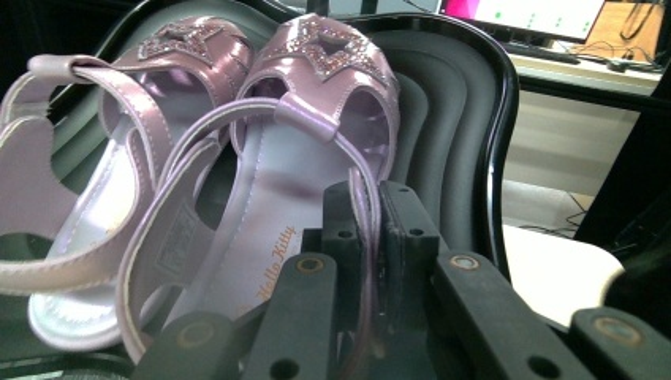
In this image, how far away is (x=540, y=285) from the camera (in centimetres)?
35.5

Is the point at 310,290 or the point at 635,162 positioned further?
the point at 635,162

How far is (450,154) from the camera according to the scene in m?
0.193

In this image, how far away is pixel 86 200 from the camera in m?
0.157

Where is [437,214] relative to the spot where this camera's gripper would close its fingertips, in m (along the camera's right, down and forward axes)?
(0.043, 0.006, 0.060)

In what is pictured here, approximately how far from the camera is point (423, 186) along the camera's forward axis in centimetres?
18.4

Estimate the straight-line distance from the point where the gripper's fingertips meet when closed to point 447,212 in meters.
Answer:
0.076

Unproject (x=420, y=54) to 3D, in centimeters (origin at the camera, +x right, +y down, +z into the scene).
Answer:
(5.8, -9.2, 23.5)

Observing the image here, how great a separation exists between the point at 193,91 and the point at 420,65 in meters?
0.144

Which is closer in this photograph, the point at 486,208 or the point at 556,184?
the point at 486,208

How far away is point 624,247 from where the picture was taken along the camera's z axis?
1.069m

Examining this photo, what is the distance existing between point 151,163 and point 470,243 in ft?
0.446

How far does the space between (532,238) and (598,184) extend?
1167mm

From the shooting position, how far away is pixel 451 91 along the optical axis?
0.217m

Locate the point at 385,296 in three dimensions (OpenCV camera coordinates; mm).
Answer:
(13, 27, 86)

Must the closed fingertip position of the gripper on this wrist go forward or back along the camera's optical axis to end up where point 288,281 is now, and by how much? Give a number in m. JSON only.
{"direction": "back", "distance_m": 0.048}

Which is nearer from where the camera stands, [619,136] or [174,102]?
[174,102]

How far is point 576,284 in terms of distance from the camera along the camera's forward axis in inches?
14.26

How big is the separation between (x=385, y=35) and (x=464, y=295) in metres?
0.228

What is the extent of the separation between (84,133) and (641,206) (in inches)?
52.17

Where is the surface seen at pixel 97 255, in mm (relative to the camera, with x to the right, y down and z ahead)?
(-70, 20, 101)

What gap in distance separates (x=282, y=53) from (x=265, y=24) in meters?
0.149

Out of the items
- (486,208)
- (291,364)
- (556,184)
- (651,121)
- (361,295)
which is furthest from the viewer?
(556,184)

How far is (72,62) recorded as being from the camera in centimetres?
11.7

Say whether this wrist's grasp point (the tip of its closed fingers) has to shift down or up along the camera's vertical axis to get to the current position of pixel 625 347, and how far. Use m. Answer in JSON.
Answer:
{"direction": "down", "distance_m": 0.016}

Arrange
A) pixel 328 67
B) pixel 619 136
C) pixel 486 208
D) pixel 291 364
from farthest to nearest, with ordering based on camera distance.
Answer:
1. pixel 619 136
2. pixel 486 208
3. pixel 328 67
4. pixel 291 364

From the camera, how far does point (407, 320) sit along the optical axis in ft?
0.260
